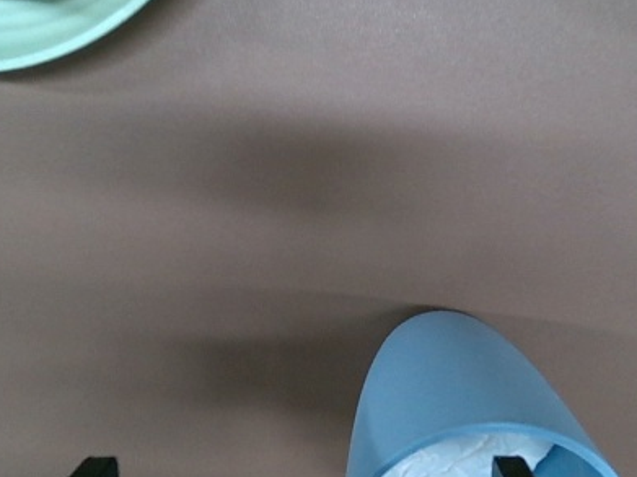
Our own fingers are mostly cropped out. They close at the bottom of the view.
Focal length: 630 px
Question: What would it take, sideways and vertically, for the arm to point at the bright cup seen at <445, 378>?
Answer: right 0.040 meters, up 0.016 meters

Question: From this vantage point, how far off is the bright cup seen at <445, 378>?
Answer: 0.188 meters

